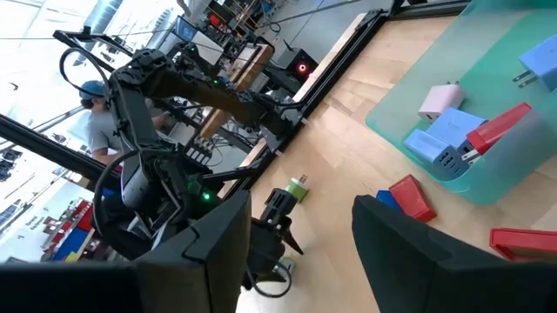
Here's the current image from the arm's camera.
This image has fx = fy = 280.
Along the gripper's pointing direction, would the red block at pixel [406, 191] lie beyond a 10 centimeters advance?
yep
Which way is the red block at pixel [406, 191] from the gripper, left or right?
Looks like right.
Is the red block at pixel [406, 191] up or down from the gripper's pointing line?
You'd move down.
